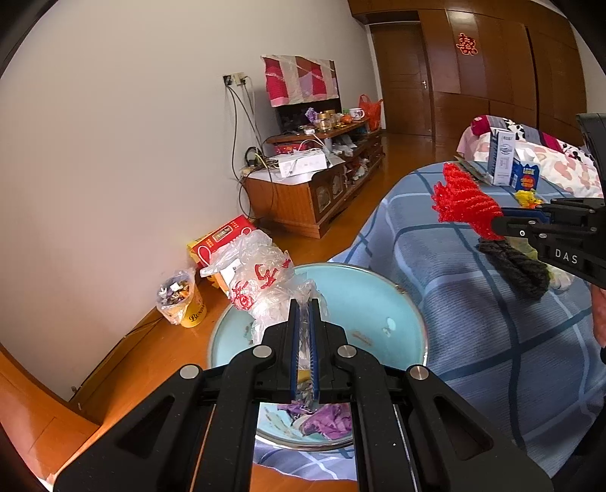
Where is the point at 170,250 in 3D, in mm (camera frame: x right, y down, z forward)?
(-705, 7, 1093)

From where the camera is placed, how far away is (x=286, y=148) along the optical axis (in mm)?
1445

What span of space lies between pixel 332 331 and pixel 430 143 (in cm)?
385.2

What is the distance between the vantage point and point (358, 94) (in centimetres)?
263.5

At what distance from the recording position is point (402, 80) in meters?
2.864

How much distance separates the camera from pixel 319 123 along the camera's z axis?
131.4 centimetres

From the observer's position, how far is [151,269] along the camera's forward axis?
1015mm

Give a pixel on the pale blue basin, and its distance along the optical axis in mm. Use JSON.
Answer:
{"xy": [379, 299], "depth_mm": 270}

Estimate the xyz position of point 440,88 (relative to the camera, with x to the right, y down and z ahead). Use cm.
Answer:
(190.7, -224.2, 225.8)

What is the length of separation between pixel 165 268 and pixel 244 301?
115.9 centimetres

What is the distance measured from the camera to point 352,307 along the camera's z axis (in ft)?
1.029

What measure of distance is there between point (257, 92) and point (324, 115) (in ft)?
1.635

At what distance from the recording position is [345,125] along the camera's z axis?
143.5 cm

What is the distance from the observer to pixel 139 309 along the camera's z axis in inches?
38.27

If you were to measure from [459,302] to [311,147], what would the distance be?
1.378 m

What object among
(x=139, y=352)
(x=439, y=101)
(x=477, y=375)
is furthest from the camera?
(x=439, y=101)

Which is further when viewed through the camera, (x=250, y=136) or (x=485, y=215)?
(x=250, y=136)

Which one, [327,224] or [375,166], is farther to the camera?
[375,166]
